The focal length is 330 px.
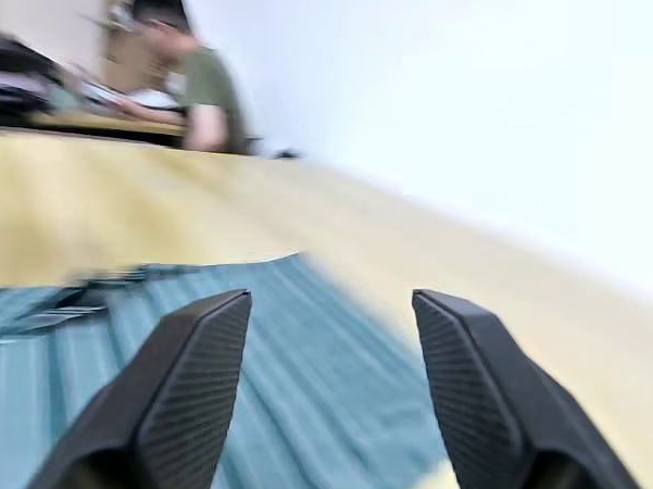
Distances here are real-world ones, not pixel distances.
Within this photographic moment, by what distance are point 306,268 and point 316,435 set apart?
0.23 metres

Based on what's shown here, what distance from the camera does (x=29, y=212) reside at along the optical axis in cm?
40.8

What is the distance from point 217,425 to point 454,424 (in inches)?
2.18

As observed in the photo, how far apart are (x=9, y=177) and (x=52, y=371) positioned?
44.5 centimetres

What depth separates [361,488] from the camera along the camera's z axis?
0.18 meters

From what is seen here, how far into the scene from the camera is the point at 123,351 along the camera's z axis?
23.4 cm

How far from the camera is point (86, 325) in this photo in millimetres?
249

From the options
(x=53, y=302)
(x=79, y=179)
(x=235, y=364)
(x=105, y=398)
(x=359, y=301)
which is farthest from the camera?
(x=79, y=179)

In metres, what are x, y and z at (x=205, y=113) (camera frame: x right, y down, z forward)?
(-0.360, -0.389, 1.027)

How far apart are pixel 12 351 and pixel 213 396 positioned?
9.09 inches

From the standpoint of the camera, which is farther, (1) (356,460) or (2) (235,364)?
(1) (356,460)

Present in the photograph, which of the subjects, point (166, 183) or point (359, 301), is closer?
point (359, 301)

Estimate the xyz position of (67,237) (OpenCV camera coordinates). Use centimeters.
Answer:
(-28.4, -0.7, 37.0)

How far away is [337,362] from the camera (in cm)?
27.2

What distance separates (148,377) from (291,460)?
6.54 inches

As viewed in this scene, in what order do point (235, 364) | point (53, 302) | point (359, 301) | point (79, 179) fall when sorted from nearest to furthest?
point (235, 364) < point (53, 302) < point (359, 301) < point (79, 179)

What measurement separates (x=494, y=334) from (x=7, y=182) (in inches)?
25.58

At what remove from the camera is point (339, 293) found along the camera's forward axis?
37.1 centimetres

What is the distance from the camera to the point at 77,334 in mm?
240

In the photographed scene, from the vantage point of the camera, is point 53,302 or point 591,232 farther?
point 591,232

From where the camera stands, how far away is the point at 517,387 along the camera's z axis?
0.06 meters

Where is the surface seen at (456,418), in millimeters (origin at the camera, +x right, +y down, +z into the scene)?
(29, 39, 70)

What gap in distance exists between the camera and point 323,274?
40.5 cm
